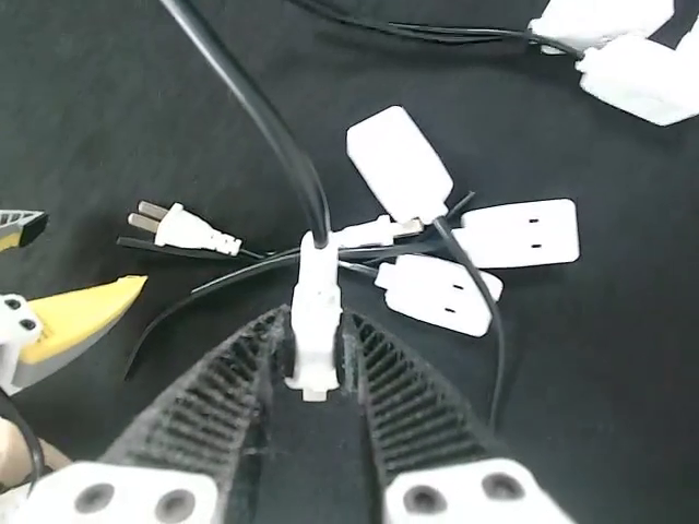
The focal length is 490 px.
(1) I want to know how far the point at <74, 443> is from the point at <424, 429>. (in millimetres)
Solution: It's about 246 millimetres.
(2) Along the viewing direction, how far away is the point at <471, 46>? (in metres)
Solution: 0.247 metres from the camera.
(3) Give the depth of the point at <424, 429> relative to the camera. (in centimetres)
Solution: Close to 9.0 centimetres.
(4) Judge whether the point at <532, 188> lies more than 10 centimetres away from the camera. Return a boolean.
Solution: true
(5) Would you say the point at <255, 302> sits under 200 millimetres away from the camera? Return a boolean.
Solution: false
